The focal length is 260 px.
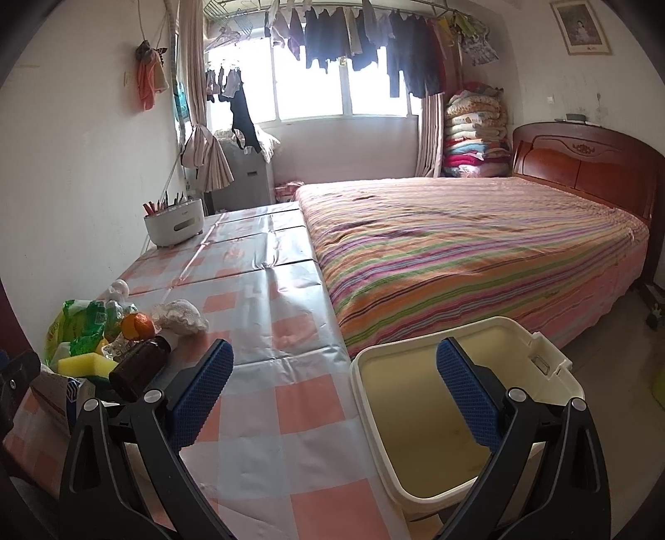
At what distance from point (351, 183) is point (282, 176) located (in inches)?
57.37

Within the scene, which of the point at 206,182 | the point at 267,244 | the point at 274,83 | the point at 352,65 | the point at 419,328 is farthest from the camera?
the point at 274,83

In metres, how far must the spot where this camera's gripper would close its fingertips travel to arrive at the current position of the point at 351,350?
0.22

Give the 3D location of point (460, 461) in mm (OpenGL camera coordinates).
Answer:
(142, -212, -201)

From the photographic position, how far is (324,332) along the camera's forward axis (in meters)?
0.29

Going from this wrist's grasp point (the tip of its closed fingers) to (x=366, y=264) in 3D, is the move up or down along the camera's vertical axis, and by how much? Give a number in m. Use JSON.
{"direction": "up", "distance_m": 0.050}

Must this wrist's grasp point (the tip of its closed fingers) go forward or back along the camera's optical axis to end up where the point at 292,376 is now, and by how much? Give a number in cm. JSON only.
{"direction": "forward", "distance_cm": 10.9}

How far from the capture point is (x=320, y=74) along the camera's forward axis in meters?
2.19

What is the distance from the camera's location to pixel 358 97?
7.851 feet

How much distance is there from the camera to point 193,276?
0.48m

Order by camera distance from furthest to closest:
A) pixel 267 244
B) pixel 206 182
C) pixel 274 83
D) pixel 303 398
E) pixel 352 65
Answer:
pixel 274 83
pixel 352 65
pixel 206 182
pixel 267 244
pixel 303 398

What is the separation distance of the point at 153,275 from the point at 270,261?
31.2 centimetres

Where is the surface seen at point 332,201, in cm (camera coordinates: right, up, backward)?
(-0.6, 28.2, -99.6)

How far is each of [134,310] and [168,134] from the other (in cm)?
147.5

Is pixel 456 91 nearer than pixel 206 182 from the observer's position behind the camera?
No

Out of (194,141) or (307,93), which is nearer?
(194,141)

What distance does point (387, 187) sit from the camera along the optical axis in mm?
1196

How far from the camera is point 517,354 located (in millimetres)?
241

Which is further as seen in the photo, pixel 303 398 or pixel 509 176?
pixel 509 176

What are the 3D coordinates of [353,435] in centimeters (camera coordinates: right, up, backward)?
(1.5, -12.9, -17.2)

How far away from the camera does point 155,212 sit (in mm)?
676

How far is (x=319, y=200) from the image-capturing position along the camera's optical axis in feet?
3.49

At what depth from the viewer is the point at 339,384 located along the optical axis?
0.729ft

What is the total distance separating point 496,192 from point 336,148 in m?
1.92

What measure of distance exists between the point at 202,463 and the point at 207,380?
5.66 inches

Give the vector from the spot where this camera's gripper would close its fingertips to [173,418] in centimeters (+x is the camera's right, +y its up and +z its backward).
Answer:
(-5.0, -0.8, 7.2)

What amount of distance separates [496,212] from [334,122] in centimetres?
229.9
